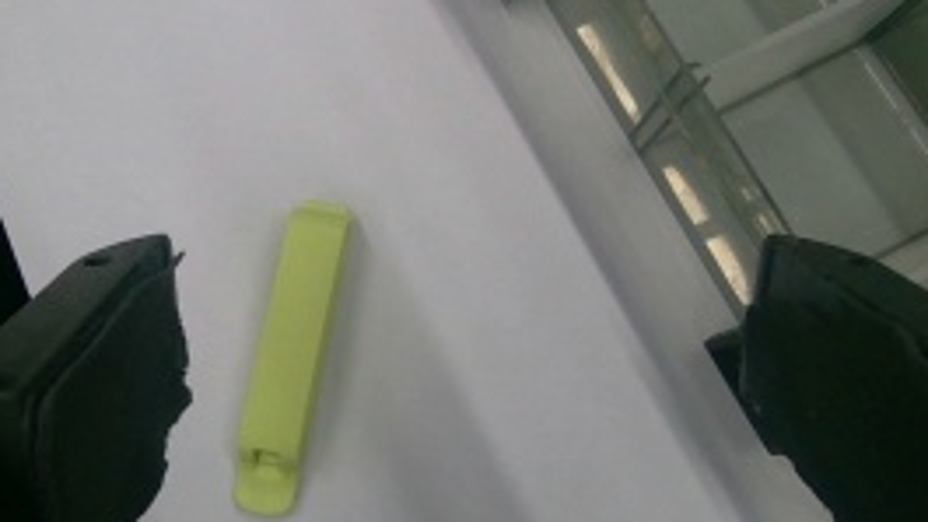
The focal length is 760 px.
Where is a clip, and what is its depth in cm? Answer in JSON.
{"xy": [292, 352], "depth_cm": 16.0}
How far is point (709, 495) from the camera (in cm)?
16.1
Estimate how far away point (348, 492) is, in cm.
16.4
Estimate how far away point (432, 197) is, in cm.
17.8
